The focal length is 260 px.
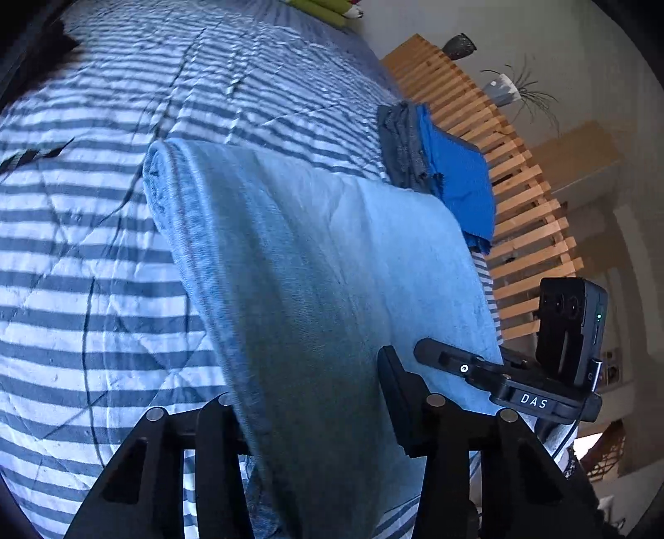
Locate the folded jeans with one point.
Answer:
(316, 265)

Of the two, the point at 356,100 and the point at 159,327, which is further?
the point at 356,100

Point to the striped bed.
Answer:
[83,257]

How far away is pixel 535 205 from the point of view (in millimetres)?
546

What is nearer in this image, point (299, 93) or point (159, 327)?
point (159, 327)

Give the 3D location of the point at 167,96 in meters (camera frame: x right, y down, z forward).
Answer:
(-0.158, -0.176, 0.153)

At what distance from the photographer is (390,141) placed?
38.7cm

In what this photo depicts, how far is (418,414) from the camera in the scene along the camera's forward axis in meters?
0.07

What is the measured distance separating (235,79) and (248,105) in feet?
0.19

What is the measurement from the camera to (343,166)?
0.28 metres

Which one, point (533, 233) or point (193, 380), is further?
point (533, 233)

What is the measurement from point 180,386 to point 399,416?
0.366 ft

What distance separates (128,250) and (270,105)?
0.23 m

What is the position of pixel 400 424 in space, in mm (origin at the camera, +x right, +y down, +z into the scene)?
(23, 49, 75)

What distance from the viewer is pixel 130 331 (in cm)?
10.2

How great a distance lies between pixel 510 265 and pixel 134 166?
811mm

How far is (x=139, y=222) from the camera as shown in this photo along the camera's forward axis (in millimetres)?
120

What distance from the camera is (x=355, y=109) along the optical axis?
0.38 metres

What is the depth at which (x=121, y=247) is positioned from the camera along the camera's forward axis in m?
0.11
